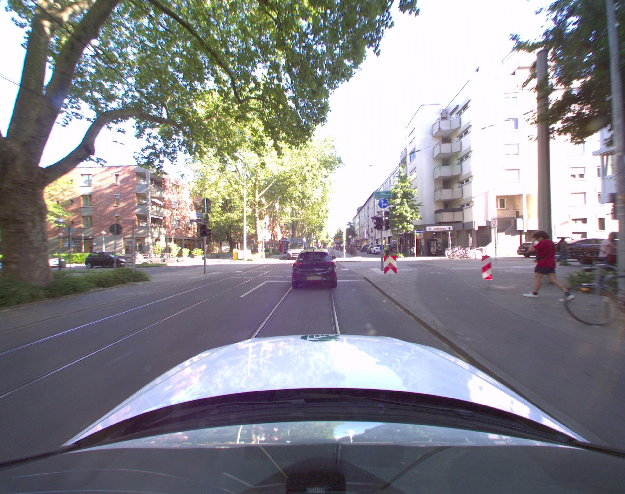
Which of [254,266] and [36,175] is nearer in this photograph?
[36,175]

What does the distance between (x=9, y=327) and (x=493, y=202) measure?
3285cm

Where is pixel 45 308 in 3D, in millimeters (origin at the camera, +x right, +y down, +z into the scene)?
(-7543, 1720, 6501)

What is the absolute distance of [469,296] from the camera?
6213 millimetres

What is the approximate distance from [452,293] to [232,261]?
80.4ft

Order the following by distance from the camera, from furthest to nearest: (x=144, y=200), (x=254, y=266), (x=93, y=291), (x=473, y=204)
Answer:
(x=144, y=200)
(x=473, y=204)
(x=254, y=266)
(x=93, y=291)

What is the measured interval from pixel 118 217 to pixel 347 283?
3921 centimetres

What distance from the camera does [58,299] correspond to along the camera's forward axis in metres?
7.43

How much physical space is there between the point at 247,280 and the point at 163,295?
378cm

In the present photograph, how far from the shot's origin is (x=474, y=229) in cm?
2535

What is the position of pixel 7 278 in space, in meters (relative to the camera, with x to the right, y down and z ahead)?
(-9.00, 0.94, 6.80)

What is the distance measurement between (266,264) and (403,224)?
15905 mm

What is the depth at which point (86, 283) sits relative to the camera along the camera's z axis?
8.84 m

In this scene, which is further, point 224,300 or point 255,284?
point 255,284

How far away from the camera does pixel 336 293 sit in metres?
7.53

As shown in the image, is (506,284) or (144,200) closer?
(506,284)

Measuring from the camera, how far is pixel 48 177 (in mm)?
7309

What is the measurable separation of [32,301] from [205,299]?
4955mm

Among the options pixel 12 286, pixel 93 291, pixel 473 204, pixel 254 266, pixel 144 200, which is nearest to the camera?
pixel 12 286

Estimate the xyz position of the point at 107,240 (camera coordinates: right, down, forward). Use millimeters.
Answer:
(-30198, -799, 33796)

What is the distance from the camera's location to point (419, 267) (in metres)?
14.1

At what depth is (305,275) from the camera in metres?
8.28

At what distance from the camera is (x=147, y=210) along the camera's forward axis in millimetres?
33545
